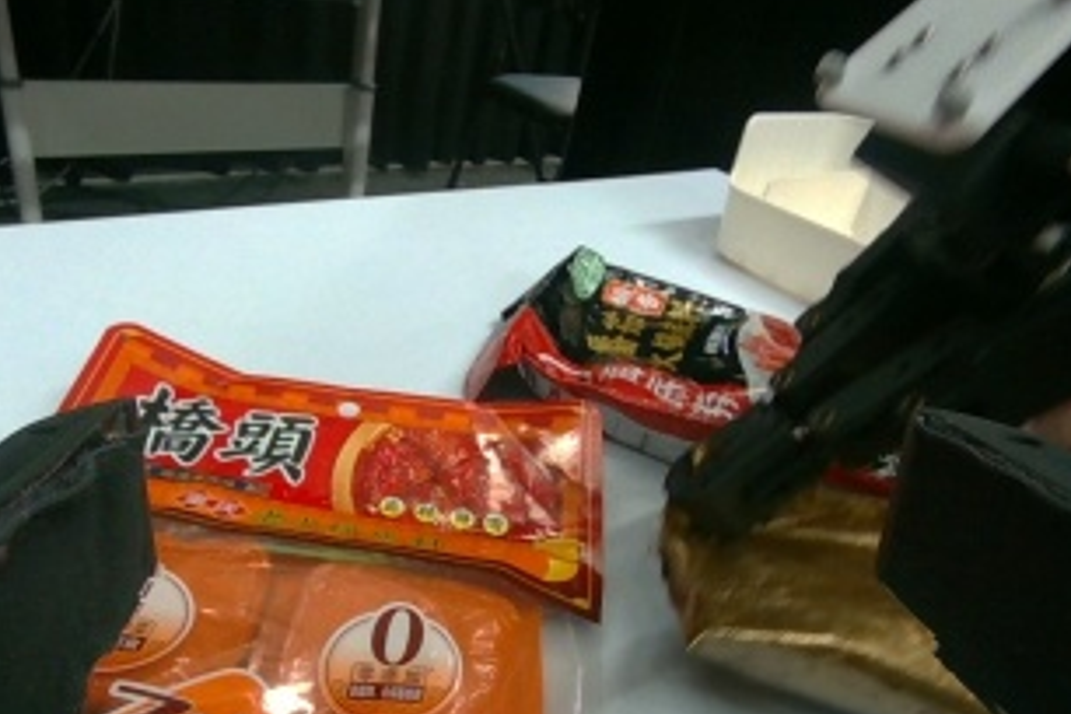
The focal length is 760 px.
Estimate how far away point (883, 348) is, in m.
0.213
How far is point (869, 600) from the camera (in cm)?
21.3
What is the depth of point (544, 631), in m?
0.224
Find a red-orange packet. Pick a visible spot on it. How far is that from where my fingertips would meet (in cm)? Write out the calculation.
Where the fingertips would meet: at (509, 457), depth ≈ 11.4 cm
Red-orange packet: at (446, 481), depth ≈ 26.4 cm
Forward = object depth − fingertip depth = 26.4 − 11.4 = 15.0 cm
Right of the fingertips ≈ -0.9 cm
Down from the fingertips ≈ 1.8 cm
Straight-line distance = √(forward² + right² + down²) = √(15.0² + (-0.9)² + 1.8²) = 15.1 cm
